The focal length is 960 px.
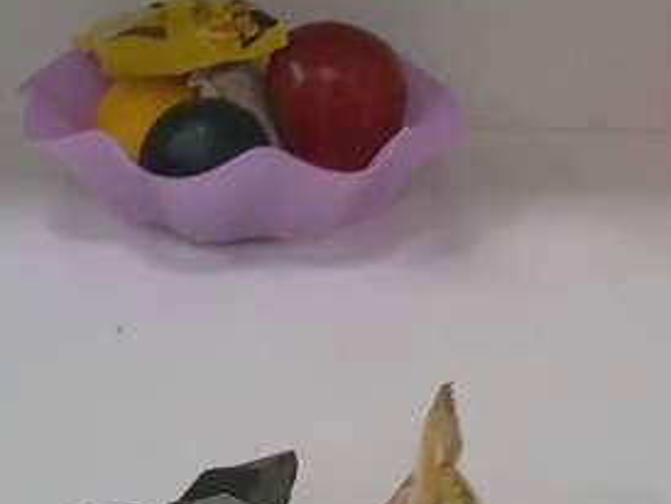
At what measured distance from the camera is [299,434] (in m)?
0.32

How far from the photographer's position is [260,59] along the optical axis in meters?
0.49

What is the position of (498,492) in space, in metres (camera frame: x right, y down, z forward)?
(0.051, 0.075, 0.294)

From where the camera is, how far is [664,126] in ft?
2.01

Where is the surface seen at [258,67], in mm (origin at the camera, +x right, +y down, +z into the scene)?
(-37, -92, 489)

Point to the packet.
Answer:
[432,495]

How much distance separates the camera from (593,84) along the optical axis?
23.62 inches

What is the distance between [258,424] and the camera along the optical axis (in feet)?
1.07

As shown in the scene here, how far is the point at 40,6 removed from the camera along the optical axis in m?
0.58

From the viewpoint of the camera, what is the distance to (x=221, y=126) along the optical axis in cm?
43.5

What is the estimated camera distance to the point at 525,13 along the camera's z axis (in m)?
0.58
